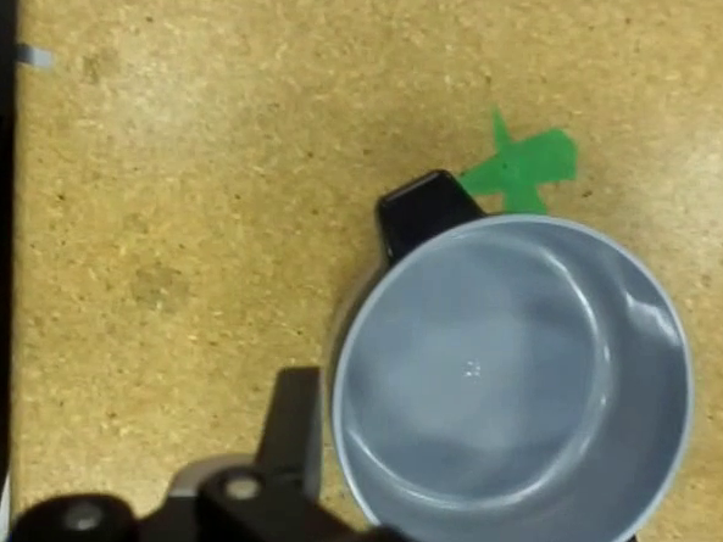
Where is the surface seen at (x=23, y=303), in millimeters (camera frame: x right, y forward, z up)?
(-122, 332, -12)

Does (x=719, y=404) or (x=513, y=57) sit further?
(x=719, y=404)

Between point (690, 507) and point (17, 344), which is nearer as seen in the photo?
point (17, 344)

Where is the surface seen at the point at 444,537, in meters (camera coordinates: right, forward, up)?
(0.032, 0.338, -0.102)

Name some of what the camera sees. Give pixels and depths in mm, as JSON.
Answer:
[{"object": "pot", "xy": [500, 398], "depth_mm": 362}]

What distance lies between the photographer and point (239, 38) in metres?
0.334

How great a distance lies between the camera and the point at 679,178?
365mm

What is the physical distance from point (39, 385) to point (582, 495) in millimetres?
211

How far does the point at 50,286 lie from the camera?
0.332m

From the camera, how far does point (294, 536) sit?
10.4 centimetres

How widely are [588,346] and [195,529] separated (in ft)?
0.891

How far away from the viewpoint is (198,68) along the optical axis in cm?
33.3

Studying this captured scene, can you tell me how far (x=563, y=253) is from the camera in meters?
0.341

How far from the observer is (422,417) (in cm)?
35.7

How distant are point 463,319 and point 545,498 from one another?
0.080 m

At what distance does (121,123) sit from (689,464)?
271 millimetres

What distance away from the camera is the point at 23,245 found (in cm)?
33.0
